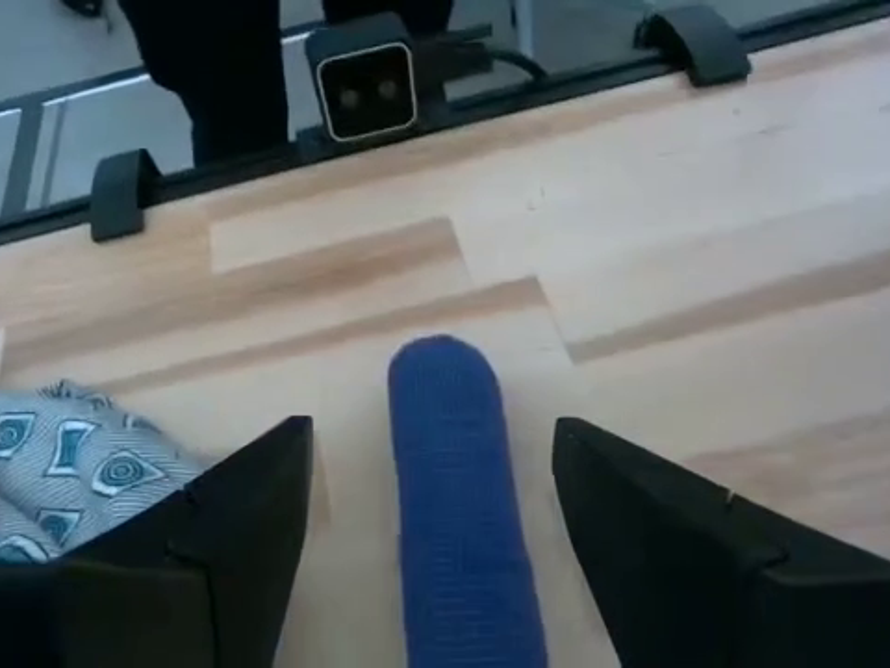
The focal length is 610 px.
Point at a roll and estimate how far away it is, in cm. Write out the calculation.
Pixel: (460, 501)
Endpoints: (400, 510), (516, 499)
Size in pixels = sqrt((516 - 400)**2 + (510 - 499)**2) = 117 px
True size ~ 3.5 cm
Distance from the camera = focal length * true size / size in pixels = 610 * 3.5 / 117 = 18.2 cm
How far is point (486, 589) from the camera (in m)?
0.164
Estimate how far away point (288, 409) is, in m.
0.239
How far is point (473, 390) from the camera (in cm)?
19.4
